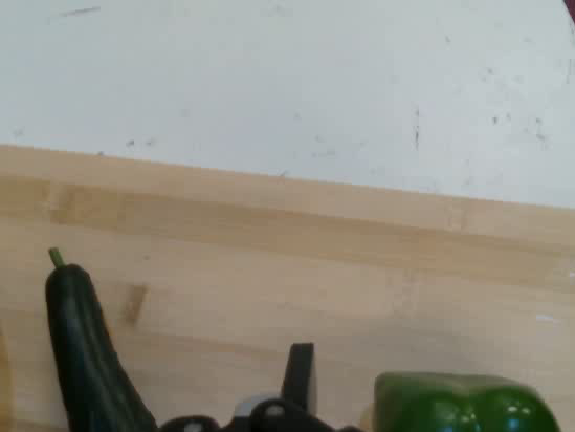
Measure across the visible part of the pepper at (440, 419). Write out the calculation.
Actual size ≈ 5.6 cm
Edges: (373, 419), (555, 419)
Size in pixels = 555 - 373 = 182 px
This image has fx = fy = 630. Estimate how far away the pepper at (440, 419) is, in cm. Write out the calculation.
Distance = focal length · actual size / size in pixels = 630 · 5.6 / 182 = 19.4 cm
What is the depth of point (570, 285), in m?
0.28
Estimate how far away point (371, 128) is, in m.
0.35
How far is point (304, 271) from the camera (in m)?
0.30
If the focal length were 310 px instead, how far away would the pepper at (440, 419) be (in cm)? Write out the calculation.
Distance = focal length · actual size / size in pixels = 310 · 5.6 / 182 = 9.5 cm
